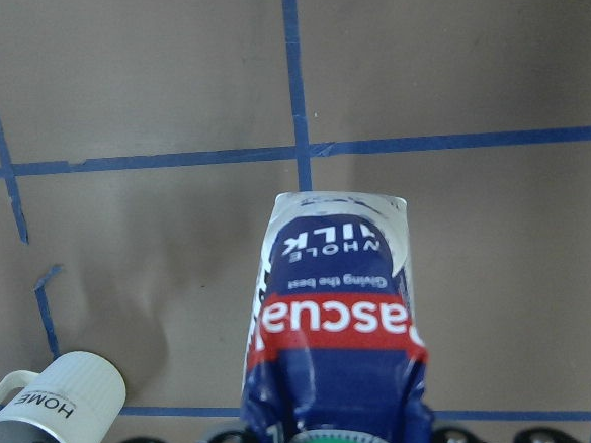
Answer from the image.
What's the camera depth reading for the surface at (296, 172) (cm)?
35.7 cm

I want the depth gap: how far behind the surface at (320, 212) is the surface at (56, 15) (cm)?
14.7 cm

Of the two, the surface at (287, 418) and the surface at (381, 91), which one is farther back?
the surface at (381, 91)

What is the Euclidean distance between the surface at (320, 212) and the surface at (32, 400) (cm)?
30.6 cm

